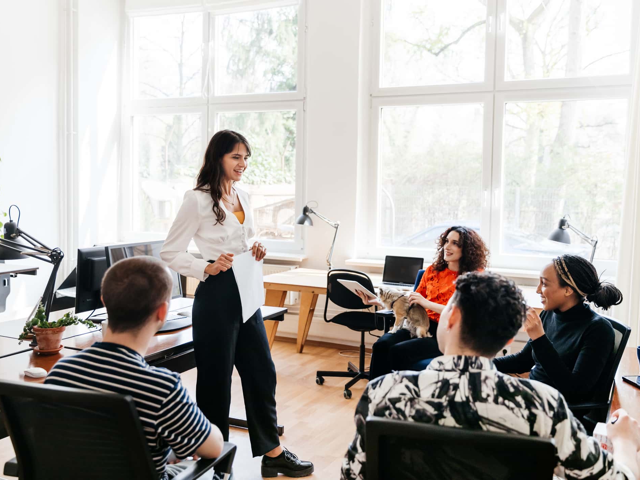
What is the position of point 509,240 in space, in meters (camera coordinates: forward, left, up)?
(4.75, -1.58, -0.01)

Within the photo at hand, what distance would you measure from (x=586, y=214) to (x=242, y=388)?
3.28 m

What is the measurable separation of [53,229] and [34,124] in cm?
98

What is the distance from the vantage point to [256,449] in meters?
2.50

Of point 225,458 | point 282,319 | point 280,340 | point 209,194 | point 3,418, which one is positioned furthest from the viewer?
point 280,340

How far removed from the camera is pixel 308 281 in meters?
4.53

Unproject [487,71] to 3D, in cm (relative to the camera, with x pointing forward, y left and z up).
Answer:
(471, -139, 139)

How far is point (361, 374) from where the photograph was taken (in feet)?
13.2

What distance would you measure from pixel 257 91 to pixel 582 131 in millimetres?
2983

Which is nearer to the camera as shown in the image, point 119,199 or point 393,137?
point 393,137

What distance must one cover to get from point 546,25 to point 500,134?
3.03ft

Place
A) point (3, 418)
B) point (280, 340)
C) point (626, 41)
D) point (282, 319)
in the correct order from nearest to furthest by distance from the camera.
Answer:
point (3, 418)
point (282, 319)
point (626, 41)
point (280, 340)

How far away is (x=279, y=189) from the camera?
5.55 meters

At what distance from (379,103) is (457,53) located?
0.78 m

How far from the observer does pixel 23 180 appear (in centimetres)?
502

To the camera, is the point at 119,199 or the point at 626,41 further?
the point at 119,199

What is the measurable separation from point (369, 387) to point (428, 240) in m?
3.90

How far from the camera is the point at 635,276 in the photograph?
4005 mm

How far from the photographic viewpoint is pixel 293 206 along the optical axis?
550 centimetres

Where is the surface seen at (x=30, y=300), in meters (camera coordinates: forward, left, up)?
(5.15, 2.64, -0.56)

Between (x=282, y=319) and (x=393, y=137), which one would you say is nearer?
(x=282, y=319)

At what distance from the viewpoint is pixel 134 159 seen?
6.21 m

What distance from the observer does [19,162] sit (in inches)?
197
